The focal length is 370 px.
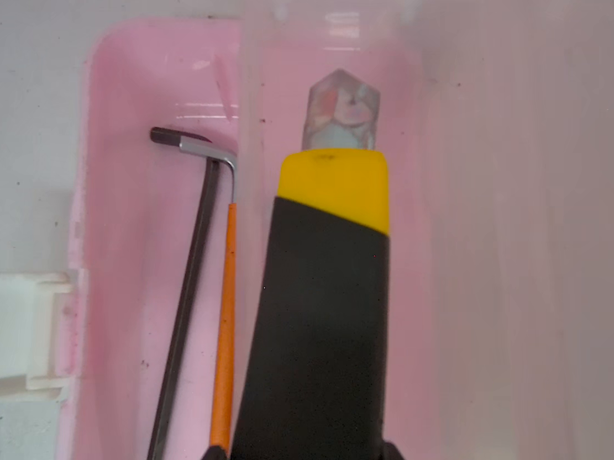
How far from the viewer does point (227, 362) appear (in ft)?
0.68

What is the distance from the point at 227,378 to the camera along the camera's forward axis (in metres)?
0.21

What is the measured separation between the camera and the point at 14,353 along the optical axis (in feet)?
0.48

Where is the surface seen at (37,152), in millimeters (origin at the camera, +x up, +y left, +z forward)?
(46, 172, 233)

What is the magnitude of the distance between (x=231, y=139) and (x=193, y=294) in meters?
0.10

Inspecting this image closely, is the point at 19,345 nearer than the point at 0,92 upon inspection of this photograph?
Yes

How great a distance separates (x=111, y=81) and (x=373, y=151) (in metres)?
0.15

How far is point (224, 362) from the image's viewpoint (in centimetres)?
20.8

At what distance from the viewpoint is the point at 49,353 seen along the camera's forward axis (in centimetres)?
14.7

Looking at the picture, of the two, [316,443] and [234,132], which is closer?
[316,443]

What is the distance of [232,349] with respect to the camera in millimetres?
210

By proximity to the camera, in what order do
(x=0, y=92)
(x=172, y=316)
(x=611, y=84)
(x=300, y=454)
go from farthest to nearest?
(x=611, y=84) > (x=0, y=92) > (x=172, y=316) > (x=300, y=454)

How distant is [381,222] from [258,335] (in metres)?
0.04

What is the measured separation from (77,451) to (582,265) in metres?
0.29

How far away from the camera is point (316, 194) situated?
0.315 ft

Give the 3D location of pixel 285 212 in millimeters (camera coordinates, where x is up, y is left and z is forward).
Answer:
(4, 6, 96)

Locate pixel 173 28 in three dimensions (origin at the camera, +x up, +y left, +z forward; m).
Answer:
(0.086, 0.062, 0.174)

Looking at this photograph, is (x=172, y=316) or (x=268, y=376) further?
(x=172, y=316)

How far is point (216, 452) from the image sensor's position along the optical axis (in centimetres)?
8.5

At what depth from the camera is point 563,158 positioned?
253 millimetres

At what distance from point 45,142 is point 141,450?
0.19 m

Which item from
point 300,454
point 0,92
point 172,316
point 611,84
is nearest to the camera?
point 300,454

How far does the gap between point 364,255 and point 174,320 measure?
164mm
